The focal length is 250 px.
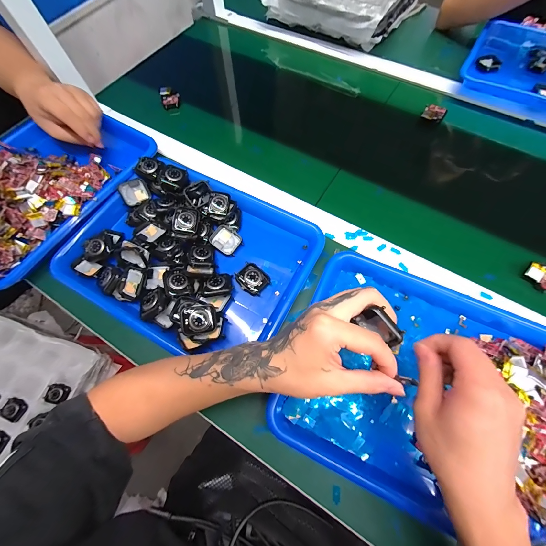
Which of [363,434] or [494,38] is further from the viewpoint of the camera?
[494,38]

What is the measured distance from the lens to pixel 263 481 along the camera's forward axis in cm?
36.2

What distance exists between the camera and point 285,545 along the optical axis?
0.318 m

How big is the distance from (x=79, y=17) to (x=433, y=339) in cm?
132.2

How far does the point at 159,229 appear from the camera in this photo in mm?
386

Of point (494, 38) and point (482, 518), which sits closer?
point (482, 518)

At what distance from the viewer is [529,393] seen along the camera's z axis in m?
0.276

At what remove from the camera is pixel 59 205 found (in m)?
0.387

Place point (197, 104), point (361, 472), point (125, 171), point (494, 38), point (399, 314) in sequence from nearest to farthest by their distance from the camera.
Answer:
point (361, 472) < point (399, 314) < point (125, 171) < point (494, 38) < point (197, 104)

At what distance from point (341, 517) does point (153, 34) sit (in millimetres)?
1633

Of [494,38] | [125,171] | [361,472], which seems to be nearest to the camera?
[361,472]

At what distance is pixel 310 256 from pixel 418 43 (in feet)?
2.086

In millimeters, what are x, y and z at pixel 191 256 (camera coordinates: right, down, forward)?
(-116, -23, 363)

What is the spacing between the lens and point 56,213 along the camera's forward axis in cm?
39.0

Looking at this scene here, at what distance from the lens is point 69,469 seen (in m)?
0.231

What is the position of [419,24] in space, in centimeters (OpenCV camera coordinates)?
(35.6, -60.6, 61.9)

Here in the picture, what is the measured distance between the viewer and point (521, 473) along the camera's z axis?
25.0 cm

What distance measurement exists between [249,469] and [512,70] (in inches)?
34.86

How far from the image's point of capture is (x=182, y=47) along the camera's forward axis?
25.65 inches

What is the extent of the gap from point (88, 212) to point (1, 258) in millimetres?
135

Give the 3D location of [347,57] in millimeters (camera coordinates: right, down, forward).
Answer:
(173, -503, 594)

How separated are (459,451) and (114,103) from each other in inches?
31.66

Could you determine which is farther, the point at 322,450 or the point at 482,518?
the point at 322,450
